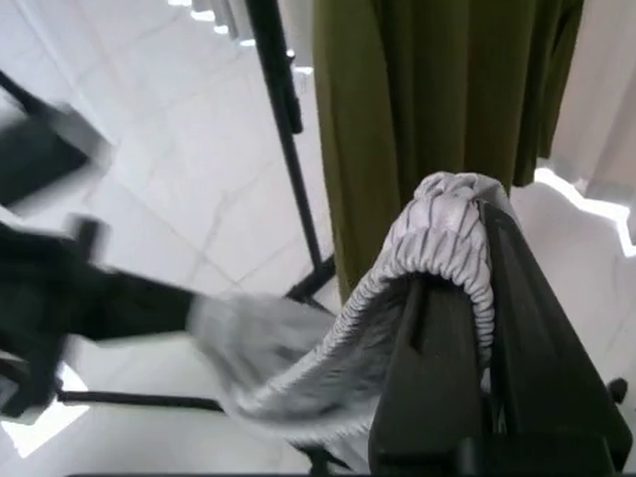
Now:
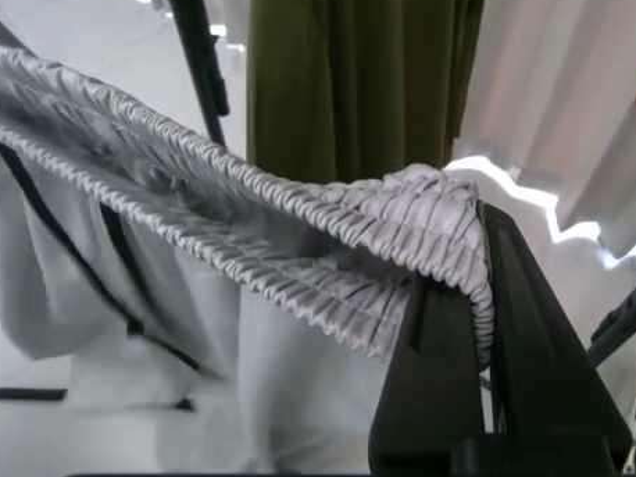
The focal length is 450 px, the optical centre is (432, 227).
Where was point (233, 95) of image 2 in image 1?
[305, 113]
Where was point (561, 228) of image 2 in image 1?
[634, 242]
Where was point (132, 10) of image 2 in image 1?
[212, 41]
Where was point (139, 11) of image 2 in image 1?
[218, 42]
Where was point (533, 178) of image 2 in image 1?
[602, 190]
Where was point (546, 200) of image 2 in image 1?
[616, 213]
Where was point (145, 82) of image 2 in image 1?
[222, 106]
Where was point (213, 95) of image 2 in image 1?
[288, 113]
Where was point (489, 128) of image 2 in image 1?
[555, 139]
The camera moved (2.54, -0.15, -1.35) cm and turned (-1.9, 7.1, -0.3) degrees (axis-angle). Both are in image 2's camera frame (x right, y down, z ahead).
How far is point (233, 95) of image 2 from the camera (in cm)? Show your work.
In image 1: (305, 113)
Lens distortion: small
Without the rotation = (305, 113) rotated by (1.9, -7.1, 0.3) degrees = (241, 91)
Shift in x = 241 - 233 = 8 px, too small to triangulate
Depth by eye ≈ 149.7 cm
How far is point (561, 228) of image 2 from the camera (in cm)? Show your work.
In image 1: (634, 242)
Lens distortion: small
Without the rotation = (634, 242) rotated by (1.9, -7.1, 0.3) degrees = (570, 228)
Shift in x = 570 - 561 = 9 px, too small to triangulate
Depth by eye ≈ 128.3 cm
